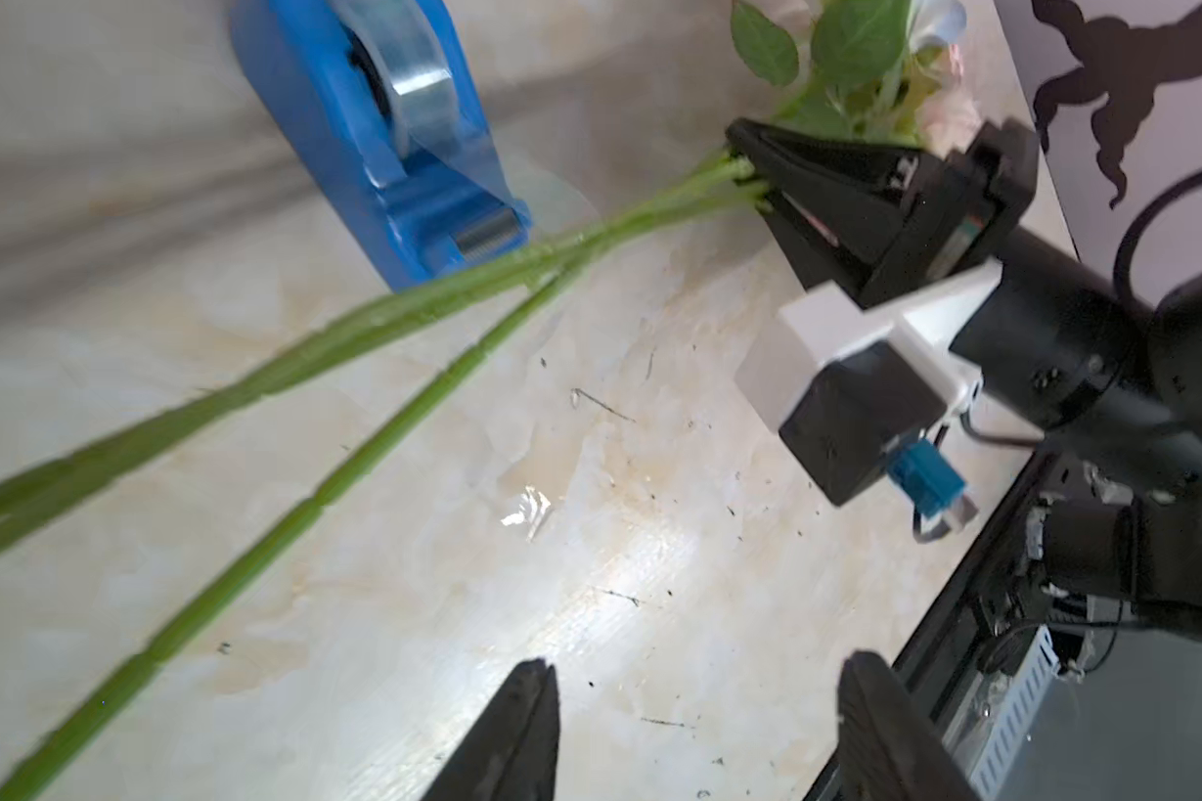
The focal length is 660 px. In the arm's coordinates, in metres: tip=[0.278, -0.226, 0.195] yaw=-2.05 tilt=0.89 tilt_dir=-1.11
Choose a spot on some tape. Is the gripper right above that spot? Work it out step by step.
Tape: pixel (400, 53)
Spot straight below the gripper: (396, 564)
Offset right in the image ≈ -0.026 m
Offset up in the image ≈ 0.149 m
Image right, in the arm's axes = (cos(yaw), sin(yaw)) = (cos(-2.05), sin(-2.05)) = (-0.461, -0.887)
Image up, in the arm's axes = (-sin(yaw), cos(yaw)) = (0.887, -0.461)
Move = offset right × image right + offset up × image up = -0.026 × (-0.461, -0.887) + 0.149 × (0.887, -0.461) = (0.144, -0.046) m
New position = tip + move = (0.278, -0.226) + (0.144, -0.046) = (0.422, -0.272) m
Length of the move = √(0.144² + (-0.046)²) = 0.151 m
Lined up (within 0.02 m)? 0.151 ≥ 0.02, so no
